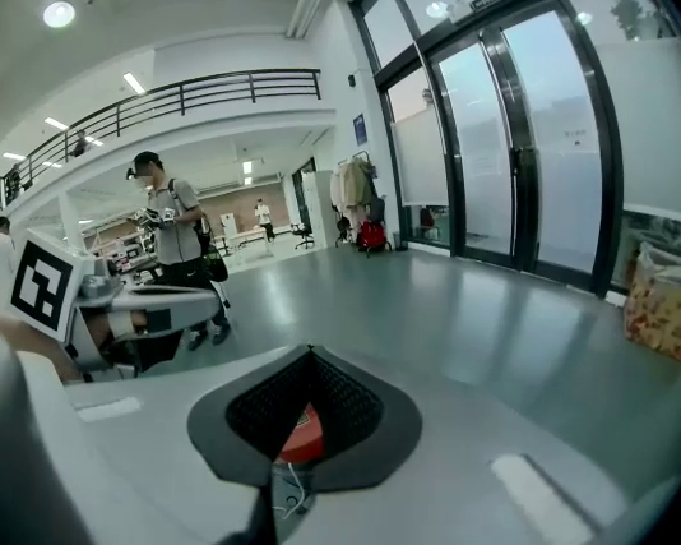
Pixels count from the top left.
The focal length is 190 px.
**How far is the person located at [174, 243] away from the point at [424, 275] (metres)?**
Around 2.19 m

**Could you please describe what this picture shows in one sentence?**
A wide-angle view from a gripper shows its dark jaws around a red object in a bright indoor space, with a person in a cap standing to the left, a railed balcony above and tall glass doors to the right.

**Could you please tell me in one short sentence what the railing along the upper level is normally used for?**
It is normally used to keep people from falling off the edge.

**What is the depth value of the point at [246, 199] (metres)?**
Around 4.89 m

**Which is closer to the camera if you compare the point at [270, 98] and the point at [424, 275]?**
The point at [424, 275]

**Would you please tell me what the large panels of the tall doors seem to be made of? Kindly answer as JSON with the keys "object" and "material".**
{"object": "door panels", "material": "glass"}

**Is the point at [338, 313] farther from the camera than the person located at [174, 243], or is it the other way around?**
The point at [338, 313]

